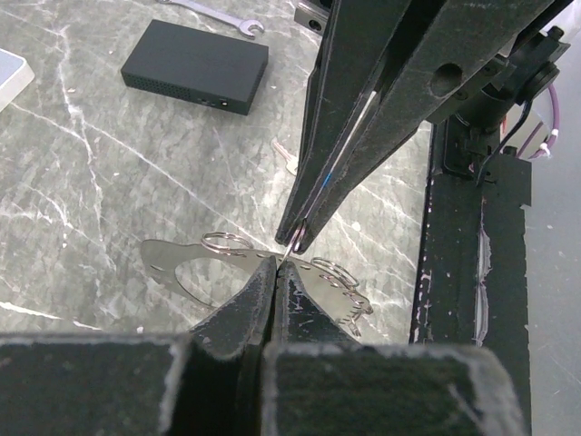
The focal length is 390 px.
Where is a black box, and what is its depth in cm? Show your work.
Position in the image: (200, 67)
Edges: (133, 50), (259, 81)
Size in pixels = sqrt((259 - 133)^2 + (81 - 50)^2) = 130 px
Actual size ≈ 16.2 cm
Depth = focal length * actual size / size in pixels = 390 * 16.2 / 130 = 48.6 cm
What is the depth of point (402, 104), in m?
0.11
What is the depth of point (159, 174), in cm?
44.0
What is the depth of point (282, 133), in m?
0.48
